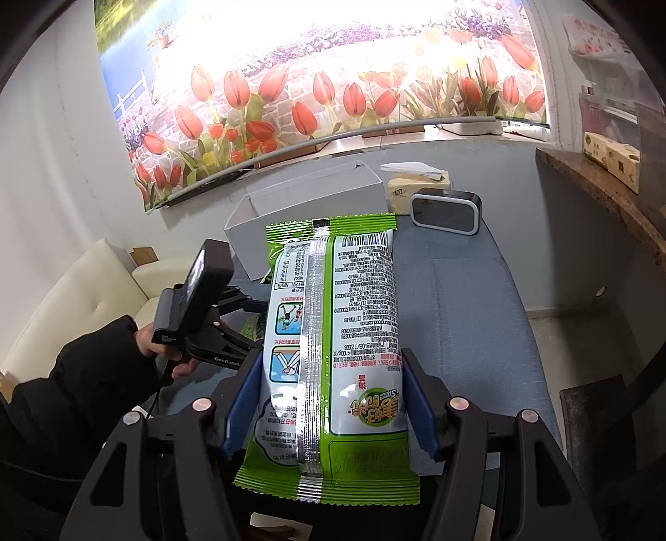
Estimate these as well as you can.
pixel 474,263 to pixel 538,328 straight line (millimeters): 804
pixel 171,210 depth estimate (millimeters): 904
closest to lens, pixel 495,214 or pixel 538,328: pixel 495,214
pixel 294,392 z-depth (millimeters): 98
camera-to-pixel 496,251 distance (millimeters): 364
pixel 251,214 distance to camera (millimeters): 575
distance camera to pixel 474,263 (millimeters): 359
